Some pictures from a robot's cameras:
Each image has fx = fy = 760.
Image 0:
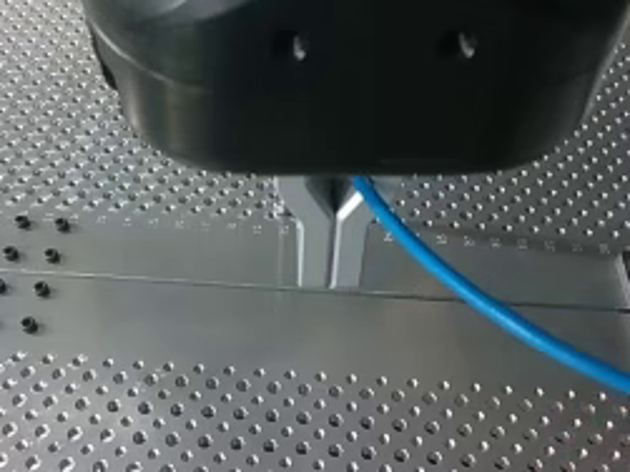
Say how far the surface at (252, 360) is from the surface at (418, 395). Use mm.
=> 110
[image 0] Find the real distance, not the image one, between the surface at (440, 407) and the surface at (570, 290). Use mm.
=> 142
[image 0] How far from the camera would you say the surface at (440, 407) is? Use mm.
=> 491
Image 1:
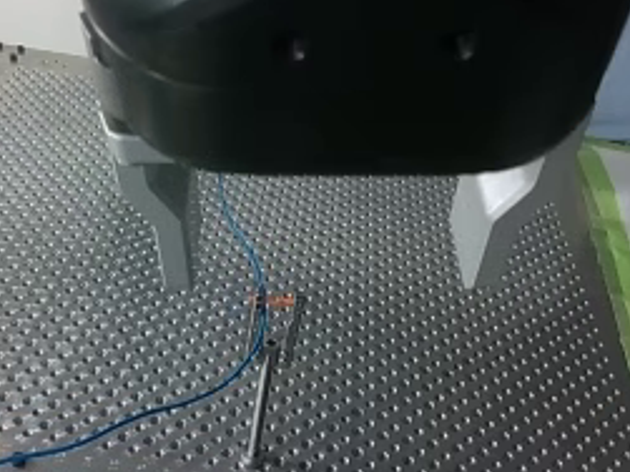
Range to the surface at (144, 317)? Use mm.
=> 679
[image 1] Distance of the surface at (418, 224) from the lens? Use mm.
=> 863
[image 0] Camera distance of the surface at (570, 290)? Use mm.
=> 558
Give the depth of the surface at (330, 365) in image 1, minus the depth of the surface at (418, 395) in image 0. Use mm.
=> 174
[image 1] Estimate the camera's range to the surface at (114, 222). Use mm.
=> 784
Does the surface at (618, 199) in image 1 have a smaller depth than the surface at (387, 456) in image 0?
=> no
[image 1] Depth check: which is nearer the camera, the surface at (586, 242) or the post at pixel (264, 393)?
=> post at pixel (264, 393)
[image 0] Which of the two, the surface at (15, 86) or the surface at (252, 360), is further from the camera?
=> surface at (15, 86)
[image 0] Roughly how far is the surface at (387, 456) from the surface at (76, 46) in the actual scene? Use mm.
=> 477
